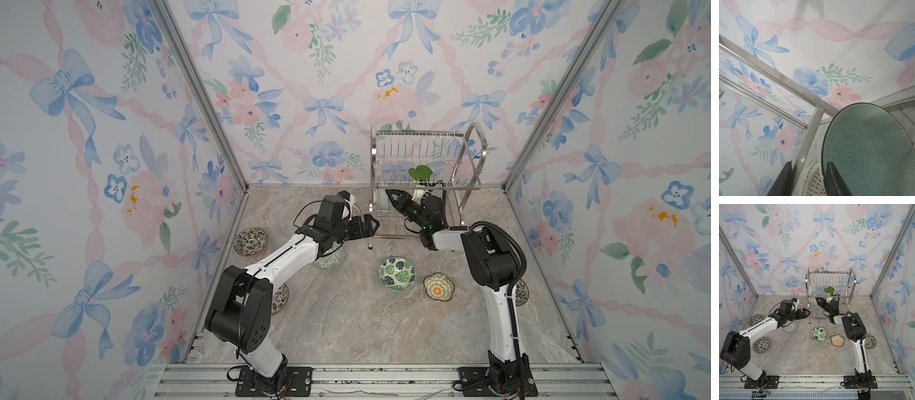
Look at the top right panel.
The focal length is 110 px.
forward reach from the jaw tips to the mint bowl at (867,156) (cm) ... 3
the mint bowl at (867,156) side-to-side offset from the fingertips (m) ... 0.07 right
